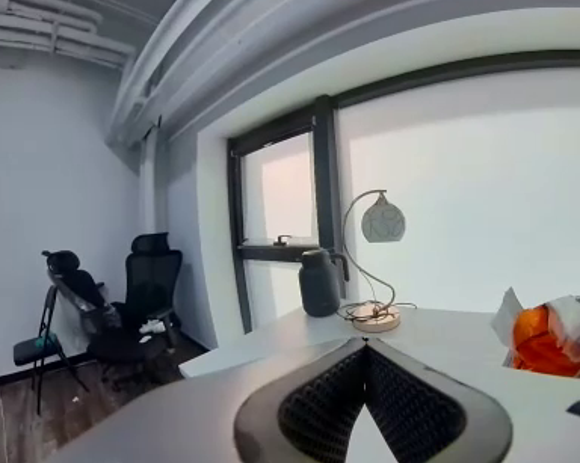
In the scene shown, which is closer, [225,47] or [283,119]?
[225,47]

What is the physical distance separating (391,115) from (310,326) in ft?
3.445

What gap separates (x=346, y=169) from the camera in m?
1.218

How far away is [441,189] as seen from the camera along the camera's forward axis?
2.848ft

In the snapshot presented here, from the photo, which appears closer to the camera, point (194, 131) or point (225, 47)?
point (225, 47)

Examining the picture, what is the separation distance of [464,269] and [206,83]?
188.6 cm

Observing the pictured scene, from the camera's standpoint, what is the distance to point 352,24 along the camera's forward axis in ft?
2.508

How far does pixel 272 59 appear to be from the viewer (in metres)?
1.101

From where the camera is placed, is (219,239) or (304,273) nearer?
(304,273)

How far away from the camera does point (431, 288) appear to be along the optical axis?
94.4 cm

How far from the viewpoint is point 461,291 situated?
83.8cm

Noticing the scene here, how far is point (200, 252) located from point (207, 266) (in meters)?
0.113

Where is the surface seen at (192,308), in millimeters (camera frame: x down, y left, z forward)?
(657, 867, 1995)

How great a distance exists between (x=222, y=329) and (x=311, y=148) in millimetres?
1508

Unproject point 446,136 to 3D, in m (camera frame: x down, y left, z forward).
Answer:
(-0.449, -0.688, 0.825)

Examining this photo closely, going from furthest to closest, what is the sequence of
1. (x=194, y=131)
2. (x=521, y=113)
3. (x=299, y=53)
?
(x=194, y=131) > (x=299, y=53) > (x=521, y=113)

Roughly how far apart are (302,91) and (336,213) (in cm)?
69.1

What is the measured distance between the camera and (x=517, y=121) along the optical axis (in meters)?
0.589

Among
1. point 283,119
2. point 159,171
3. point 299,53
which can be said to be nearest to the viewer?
point 299,53

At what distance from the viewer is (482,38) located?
505 mm

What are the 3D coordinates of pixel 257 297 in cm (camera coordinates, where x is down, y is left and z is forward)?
(53.5, 27.4, 188.1)

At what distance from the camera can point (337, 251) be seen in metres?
1.216

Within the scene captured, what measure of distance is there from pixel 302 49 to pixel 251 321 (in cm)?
196.2
